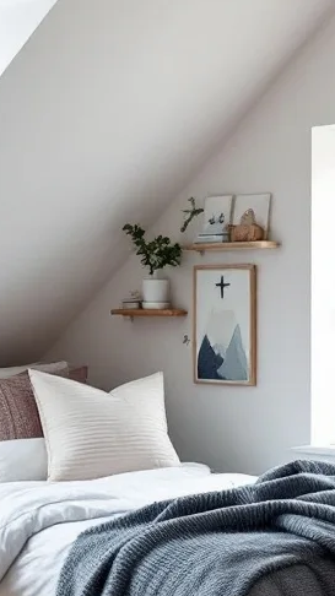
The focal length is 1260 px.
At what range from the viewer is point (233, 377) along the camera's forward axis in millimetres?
4941

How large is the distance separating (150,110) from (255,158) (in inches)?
22.2

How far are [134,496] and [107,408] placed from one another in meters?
0.61

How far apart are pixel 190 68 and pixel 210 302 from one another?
986 millimetres

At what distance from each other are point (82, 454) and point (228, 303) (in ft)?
3.18

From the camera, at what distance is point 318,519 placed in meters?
3.36

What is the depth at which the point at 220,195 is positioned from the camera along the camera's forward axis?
501 centimetres

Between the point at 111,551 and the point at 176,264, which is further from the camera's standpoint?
the point at 176,264

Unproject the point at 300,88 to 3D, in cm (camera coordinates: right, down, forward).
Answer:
(50, -78, 480)

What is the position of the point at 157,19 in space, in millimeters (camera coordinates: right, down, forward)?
(-34, -909, 4155)

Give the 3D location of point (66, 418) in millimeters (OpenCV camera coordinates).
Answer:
(-358, 430, 4443)

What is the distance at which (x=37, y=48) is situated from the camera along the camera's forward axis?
394cm

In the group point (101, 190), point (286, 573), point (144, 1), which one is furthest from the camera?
point (101, 190)

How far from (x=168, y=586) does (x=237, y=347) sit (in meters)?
1.94

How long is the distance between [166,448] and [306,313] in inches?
29.0

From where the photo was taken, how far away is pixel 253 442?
16.1 ft

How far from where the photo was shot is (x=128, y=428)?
451 centimetres

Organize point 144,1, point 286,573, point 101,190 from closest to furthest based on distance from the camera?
1. point 286,573
2. point 144,1
3. point 101,190

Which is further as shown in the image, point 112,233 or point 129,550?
point 112,233

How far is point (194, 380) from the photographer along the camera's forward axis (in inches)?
200

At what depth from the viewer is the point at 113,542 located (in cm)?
332

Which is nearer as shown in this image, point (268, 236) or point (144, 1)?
point (144, 1)

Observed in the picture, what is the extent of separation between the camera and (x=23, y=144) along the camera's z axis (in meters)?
4.27
